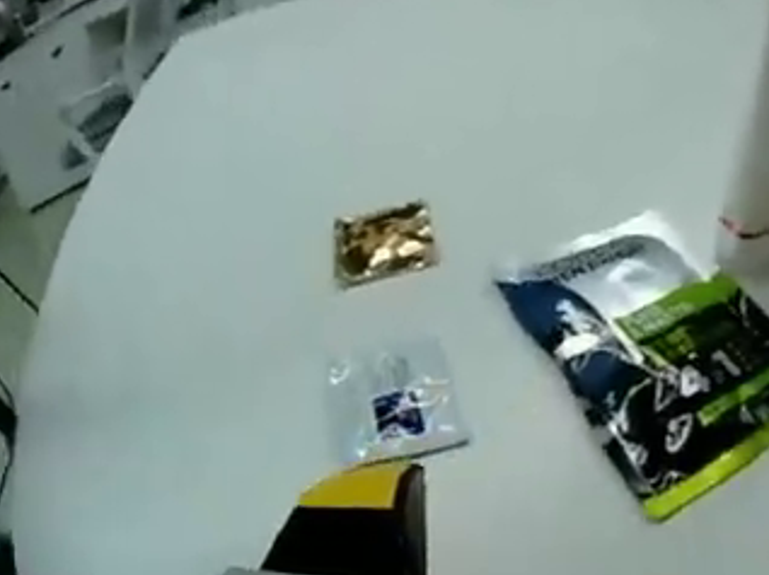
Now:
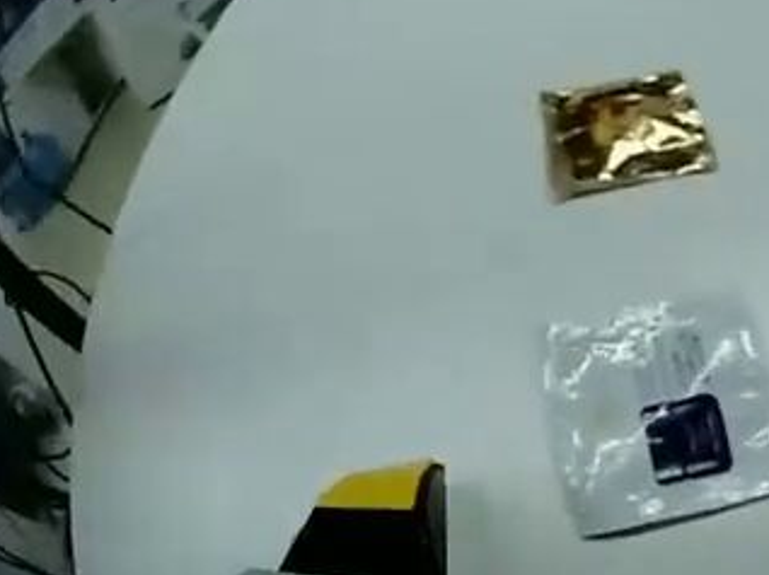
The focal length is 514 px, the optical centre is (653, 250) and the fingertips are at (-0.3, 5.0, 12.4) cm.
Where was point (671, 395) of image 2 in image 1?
[387, 391]
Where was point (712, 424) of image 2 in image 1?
[411, 407]
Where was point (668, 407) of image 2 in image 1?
[386, 398]
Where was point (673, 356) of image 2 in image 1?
[392, 370]
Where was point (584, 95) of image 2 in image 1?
[361, 221]
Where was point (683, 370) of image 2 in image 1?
[397, 378]
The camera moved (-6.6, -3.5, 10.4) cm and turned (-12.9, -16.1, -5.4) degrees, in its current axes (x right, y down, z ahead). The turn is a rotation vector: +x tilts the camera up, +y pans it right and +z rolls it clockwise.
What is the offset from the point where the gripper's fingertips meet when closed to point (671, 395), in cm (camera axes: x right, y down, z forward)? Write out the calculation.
Same point in image 1: (387, 391)
Lens distortion: too large to triangulate
Depth by eye ≈ 14.0 cm
Right of the camera = (x − centre x) × depth / focal length = (671 − 653) × 14.0 / 514 = 0.5 cm
Down from the camera = (y − centre y) × depth / focal length = (395 − 250) × 14.0 / 514 = 3.9 cm
Offset = (right, down, depth) − fingertips = (0.5, 3.9, 14.0) − (-0.3, 5.0, 12.4) = (0.8, -1.1, 1.6) cm
Is that point where the fingertips would close? no
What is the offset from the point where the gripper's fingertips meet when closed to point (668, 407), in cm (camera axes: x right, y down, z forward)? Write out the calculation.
Same point in image 1: (386, 398)
Lens distortion: too large to triangulate
Depth by eye ≈ 13.8 cm
Right of the camera = (x − centre x) × depth / focal length = (668 − 653) × 13.8 / 514 = 0.4 cm
Down from the camera = (y − centre y) × depth / focal length = (407 − 250) × 13.8 / 514 = 4.2 cm
Offset = (right, down, depth) − fingertips = (0.4, 4.2, 13.8) − (-0.3, 5.0, 12.4) = (0.7, -0.8, 1.4) cm
Is that point where the fingertips would close? maybe
